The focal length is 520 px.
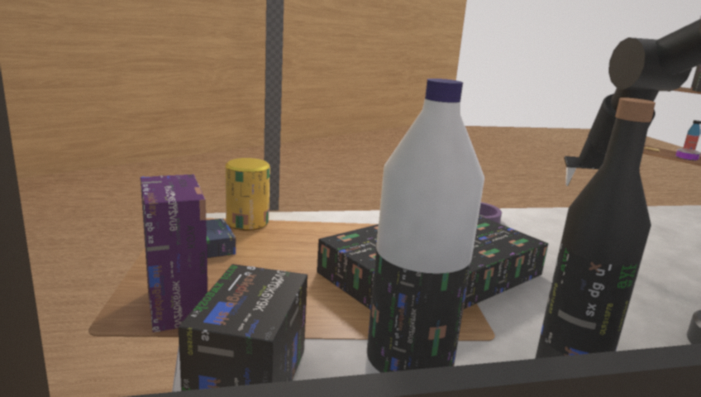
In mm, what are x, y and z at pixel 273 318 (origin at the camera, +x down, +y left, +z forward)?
(107, 69, 460)

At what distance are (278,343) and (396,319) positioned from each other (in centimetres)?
10.6

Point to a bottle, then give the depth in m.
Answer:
(601, 246), 0.491 m

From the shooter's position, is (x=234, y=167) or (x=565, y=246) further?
(x=234, y=167)

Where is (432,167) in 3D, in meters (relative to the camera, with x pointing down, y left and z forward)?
(-0.025, -0.066, 0.417)

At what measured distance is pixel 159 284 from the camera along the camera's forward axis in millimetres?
572

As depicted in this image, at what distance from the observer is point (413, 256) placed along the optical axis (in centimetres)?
43.8

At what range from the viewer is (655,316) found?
2.313ft

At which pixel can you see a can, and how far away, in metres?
(247, 193), 0.853 metres

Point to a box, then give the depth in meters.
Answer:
(174, 247), 0.565 meters

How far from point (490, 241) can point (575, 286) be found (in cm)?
25.3

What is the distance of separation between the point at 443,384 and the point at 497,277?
0.45 meters

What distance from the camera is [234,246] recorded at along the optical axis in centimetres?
78.5

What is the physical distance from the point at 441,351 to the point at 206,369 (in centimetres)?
21.1

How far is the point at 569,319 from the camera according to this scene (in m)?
0.53

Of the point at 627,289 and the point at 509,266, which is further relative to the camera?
the point at 509,266

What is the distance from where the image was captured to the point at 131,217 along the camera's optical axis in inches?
104.11

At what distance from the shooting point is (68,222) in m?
2.53

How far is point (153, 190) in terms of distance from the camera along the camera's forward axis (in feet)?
1.89

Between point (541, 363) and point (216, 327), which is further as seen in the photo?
point (216, 327)
